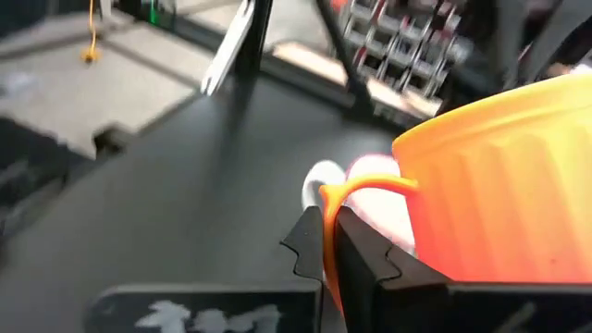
Say which is more distant from the camera: the spot at (92, 203) or the spot at (278, 99). Use a full sentence.
Depth comparison of the spot at (92, 203) and the spot at (278, 99): the farther is the spot at (278, 99).
Say which is more distant from the camera: the spot at (21, 71) or the spot at (264, 129). Use a full sentence.
Depth comparison of the spot at (21, 71) and the spot at (264, 129): the farther is the spot at (21, 71).
Say which is more distant from the camera: the spot at (133, 177) or the spot at (61, 53). Use a full sentence.
Depth comparison of the spot at (133, 177) and the spot at (61, 53): the farther is the spot at (61, 53).
Give the depth of the spot at (546, 225) relative to the camera. I need it in millimeters. Use a full sentence.
From where the picture was taken, the spot at (546, 225) is about 79 mm away.
